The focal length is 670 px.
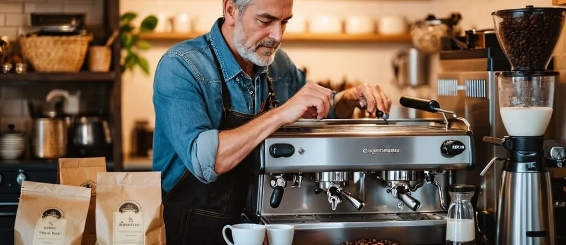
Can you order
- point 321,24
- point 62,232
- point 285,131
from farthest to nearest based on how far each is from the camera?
point 321,24, point 285,131, point 62,232

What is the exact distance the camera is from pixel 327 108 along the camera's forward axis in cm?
190

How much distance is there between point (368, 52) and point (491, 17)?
4.97 ft

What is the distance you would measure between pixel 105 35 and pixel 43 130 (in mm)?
655

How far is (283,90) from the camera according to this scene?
247cm

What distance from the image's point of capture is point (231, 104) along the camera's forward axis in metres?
2.09

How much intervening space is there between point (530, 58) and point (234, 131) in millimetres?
807

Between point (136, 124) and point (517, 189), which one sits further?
point (136, 124)

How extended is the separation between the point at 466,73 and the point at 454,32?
1846 mm

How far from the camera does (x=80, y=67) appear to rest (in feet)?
11.6

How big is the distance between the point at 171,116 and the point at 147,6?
264 cm

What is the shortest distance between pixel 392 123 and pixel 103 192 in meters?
0.95

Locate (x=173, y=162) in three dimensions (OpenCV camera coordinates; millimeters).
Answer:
(-346, 128, 2129)

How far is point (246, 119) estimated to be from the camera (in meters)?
2.10

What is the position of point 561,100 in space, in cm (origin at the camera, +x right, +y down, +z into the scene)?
(82, -6, 198)

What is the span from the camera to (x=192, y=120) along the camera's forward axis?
74.0 inches

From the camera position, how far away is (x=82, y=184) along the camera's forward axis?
5.71ft

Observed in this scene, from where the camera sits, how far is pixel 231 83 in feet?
6.86

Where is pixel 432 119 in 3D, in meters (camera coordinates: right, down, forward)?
(0.46, -0.01, 2.08)

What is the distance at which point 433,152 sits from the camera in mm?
1806

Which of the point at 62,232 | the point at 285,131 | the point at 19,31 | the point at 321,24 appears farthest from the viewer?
the point at 321,24

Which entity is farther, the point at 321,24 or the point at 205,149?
the point at 321,24

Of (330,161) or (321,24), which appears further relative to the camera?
(321,24)
